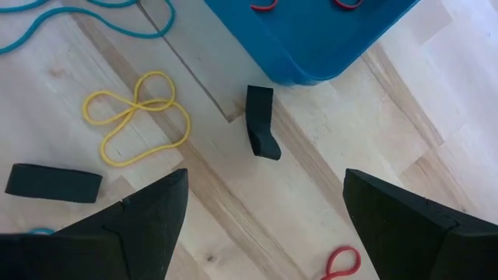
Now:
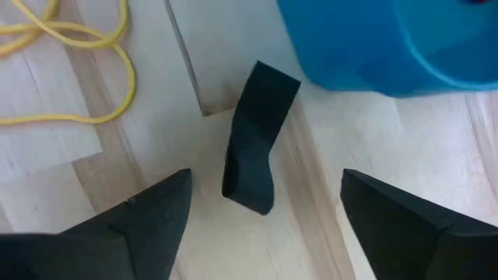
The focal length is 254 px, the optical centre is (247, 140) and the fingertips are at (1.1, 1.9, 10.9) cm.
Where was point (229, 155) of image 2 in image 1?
[250, 137]
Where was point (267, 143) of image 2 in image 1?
[267, 125]
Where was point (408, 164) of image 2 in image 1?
[347, 110]
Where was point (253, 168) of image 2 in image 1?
[265, 139]
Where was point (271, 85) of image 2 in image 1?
[258, 95]
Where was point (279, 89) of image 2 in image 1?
[263, 95]
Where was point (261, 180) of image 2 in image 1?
[271, 144]
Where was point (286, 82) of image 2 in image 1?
[266, 91]
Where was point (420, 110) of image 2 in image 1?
[344, 78]
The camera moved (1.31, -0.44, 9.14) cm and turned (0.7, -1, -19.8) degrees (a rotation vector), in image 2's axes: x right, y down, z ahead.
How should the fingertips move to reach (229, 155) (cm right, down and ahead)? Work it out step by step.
Same point in image 1: (250, 137)
Lens distortion: small
Corrected for the turn = (250, 137) rotated by (-0.7, 1, 19.8) degrees = (255, 142)
Parallax in x = 255 - 229 = 26 px
Pixels from centre = 255 - 247 = 8 px
Depth = (focal length × move right - pixels from centre × move ahead) / parallax = (254 × 1.31 - 8 × 9.14) / 26 = (332.74 - 73.12) / 26 = 259.62 / 26 = 10.0 cm
Right of the camera = (x - centre x) × depth / focal length = (229 - 247) × 10.0 / 254 = -0.7 cm
Down from the camera = (y - centre y) × depth / focal length = (155 - 140) × 10.0 / 254 = 0.6 cm
Offset = (right, down, depth) - fingertips = (-0.7, 0.6, 10.0) - (1.1, 1.9, 10.9) = (-1.8, -1.3, -0.9) cm
Would the fingertips close on that exact spot? maybe
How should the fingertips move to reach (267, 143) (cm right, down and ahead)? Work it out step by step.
Same point in image 1: (267, 125)
Lens distortion: small
Corrected for the turn = (267, 125) rotated by (-0.7, 1, 19.8) degrees = (275, 136)
Parallax in x = 275 - 267 = 8 px, too small to triangulate
Estimated depth ≈ 10.4 cm
Right of the camera = (x - centre x) × depth / focal length = (267 - 247) × 10.4 / 254 = 0.8 cm
Down from the camera = (y - centre y) × depth / focal length = (143 - 140) × 10.4 / 254 = 0.1 cm
Offset = (right, down, depth) - fingertips = (0.8, 0.1, 10.4) - (1.1, 1.9, 10.9) = (-0.3, -1.8, -0.5) cm
Would the fingertips close on that exact spot? maybe
